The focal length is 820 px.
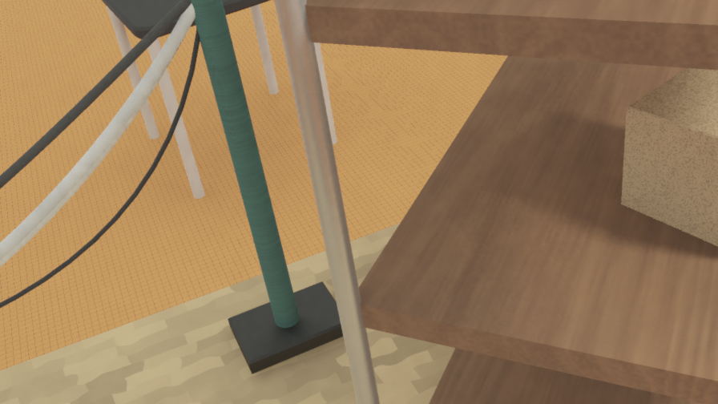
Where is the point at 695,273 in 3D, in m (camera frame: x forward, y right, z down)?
(0.421, 0.172, 0.037)

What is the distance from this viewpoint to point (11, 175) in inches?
20.76

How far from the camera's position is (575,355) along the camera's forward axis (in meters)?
0.391

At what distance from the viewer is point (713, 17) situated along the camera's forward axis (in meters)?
0.280

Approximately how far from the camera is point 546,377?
596 mm

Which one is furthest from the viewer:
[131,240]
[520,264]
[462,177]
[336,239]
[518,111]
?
[131,240]

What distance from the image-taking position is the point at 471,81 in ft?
7.744

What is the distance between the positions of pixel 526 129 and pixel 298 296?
0.259 meters

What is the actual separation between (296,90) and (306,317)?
35.6 cm

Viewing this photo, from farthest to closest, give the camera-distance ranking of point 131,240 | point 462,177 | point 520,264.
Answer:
1. point 131,240
2. point 462,177
3. point 520,264

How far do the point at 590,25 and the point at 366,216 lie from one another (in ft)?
5.267

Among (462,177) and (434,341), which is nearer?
(434,341)

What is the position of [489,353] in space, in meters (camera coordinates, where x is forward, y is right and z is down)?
(0.416, 0.066, 0.077)

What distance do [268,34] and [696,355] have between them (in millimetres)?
2594

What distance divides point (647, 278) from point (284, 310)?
325mm

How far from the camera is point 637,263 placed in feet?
1.421

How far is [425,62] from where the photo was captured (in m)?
2.501

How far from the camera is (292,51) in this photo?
1.144 ft

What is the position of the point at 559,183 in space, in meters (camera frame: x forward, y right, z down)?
(0.501, 0.122, -0.011)

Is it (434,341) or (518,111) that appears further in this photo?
(518,111)

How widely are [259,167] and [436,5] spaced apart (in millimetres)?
295

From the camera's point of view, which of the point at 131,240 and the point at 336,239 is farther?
the point at 131,240

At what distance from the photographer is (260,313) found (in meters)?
0.696
